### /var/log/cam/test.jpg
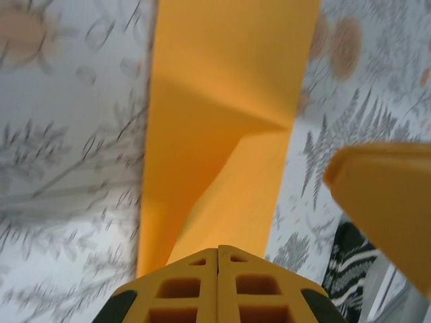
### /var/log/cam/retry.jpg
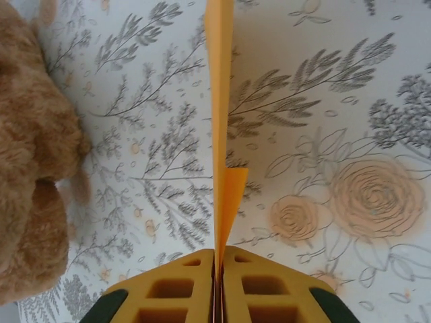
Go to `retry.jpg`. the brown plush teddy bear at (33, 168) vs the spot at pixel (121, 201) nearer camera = brown plush teddy bear at (33, 168)
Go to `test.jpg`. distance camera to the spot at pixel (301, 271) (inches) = 9.1
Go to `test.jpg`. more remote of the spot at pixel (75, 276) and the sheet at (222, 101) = sheet at (222, 101)
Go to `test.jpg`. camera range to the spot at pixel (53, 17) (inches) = 3.1
